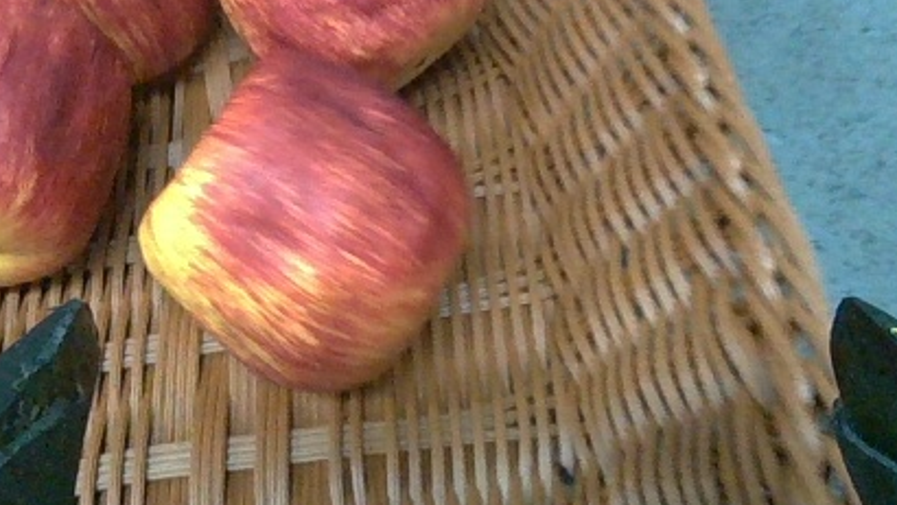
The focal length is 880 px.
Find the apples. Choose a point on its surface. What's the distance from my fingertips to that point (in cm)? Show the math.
Where the fingertips would meet: pixel (445, 315), depth: about 10.2 cm
Apples: pixel (313, 219), depth: about 17.2 cm
Ahead = object depth - fingertip depth = 17.2 - 10.2 = 7.0 cm
Right of the fingertips: about -2.0 cm
Down from the fingertips: about -0.4 cm
Total distance = sqrt(ahead^2 + right^2 + down^2) = sqrt(7.0^2 + (-2.0)^2 + (-0.4)^2) = 7.3 cm
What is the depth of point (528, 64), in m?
0.256
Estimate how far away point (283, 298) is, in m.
0.171
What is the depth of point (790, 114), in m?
0.272
